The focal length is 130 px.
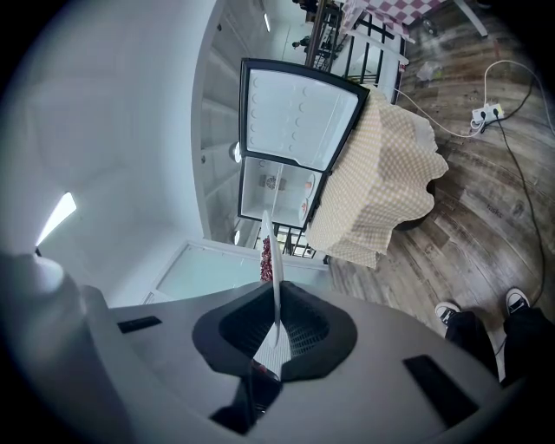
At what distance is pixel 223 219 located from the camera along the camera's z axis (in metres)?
4.734

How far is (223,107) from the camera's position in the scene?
331.9 cm

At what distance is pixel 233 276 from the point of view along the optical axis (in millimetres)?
1664

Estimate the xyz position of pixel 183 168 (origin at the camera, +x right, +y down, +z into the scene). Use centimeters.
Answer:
(-127.6, -68.3, 146.9)

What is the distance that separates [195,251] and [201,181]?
3.584ft

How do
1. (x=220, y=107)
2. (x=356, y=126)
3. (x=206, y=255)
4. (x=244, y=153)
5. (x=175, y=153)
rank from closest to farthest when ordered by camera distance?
(x=356, y=126)
(x=244, y=153)
(x=175, y=153)
(x=206, y=255)
(x=220, y=107)

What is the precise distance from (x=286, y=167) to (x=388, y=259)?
1.122 meters

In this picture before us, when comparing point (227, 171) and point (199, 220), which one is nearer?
point (199, 220)

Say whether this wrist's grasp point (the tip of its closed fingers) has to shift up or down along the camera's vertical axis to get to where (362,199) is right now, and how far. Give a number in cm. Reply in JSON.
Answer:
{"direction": "up", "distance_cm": 11.8}

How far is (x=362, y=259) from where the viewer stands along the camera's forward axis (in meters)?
0.595

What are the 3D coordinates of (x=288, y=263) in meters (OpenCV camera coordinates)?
(0.152, 0.681, 1.979)

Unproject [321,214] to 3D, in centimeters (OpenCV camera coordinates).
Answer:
(24.4, -2.8, 72.8)

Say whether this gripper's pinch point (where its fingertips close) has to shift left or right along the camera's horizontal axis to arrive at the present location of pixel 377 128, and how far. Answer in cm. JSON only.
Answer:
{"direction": "right", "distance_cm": 31.0}

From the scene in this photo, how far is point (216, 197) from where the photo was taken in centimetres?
463.7

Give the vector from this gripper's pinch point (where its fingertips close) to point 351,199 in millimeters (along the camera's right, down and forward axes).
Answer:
(270, -127, 328)

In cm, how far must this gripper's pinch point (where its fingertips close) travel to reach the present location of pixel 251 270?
184.5

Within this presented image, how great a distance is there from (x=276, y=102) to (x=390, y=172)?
45.9 cm

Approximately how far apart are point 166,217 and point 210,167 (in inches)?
102.82

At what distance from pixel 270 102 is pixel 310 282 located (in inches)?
79.77

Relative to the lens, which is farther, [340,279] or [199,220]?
[199,220]

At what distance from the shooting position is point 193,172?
1487mm

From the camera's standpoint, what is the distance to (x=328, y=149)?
51.0 cm

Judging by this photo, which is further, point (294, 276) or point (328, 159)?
point (294, 276)

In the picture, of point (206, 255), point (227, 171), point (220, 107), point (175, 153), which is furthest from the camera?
point (227, 171)

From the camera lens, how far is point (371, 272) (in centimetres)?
106.0

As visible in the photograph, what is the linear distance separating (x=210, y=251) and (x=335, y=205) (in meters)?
1.999

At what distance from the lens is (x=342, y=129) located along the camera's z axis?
16.53 inches
